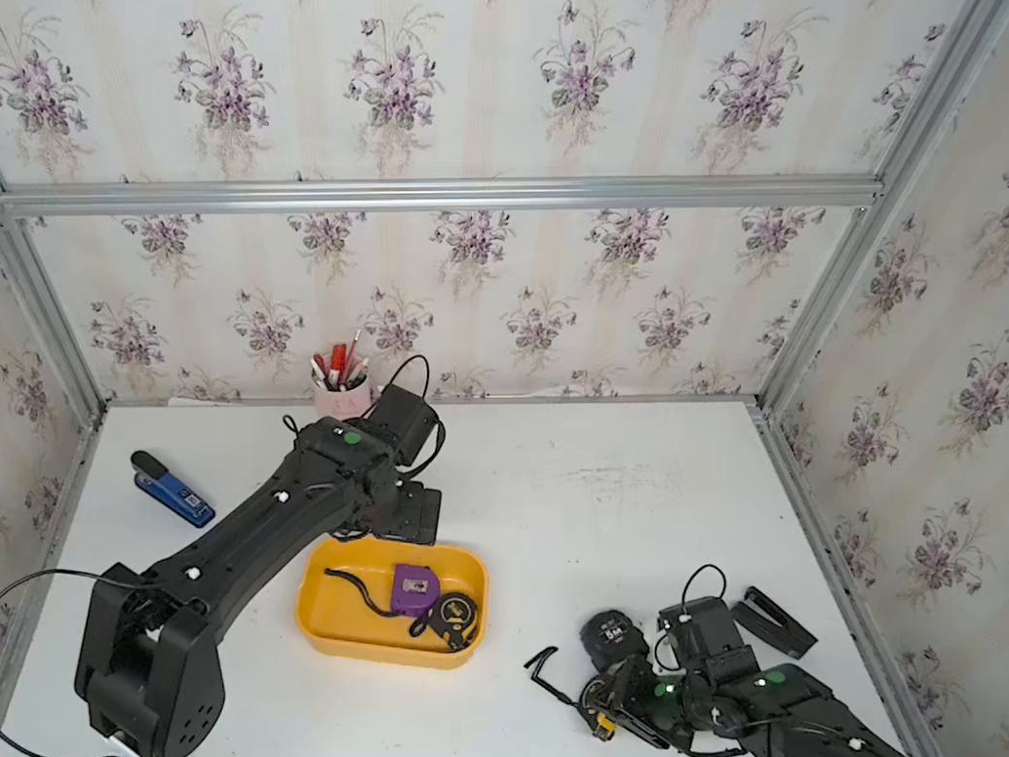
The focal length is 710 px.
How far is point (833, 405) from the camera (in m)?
1.120
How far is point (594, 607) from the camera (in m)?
0.967
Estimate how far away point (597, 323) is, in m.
1.172
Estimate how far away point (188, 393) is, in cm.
124.9
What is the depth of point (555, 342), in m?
1.198
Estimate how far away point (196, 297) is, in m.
1.106
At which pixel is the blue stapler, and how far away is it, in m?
(157, 482), 1.077 m
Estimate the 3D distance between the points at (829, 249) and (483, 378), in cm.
55.3
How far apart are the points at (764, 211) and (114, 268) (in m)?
0.955
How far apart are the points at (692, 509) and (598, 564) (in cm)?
18.7
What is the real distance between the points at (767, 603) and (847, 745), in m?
0.445
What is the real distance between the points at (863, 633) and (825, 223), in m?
0.585
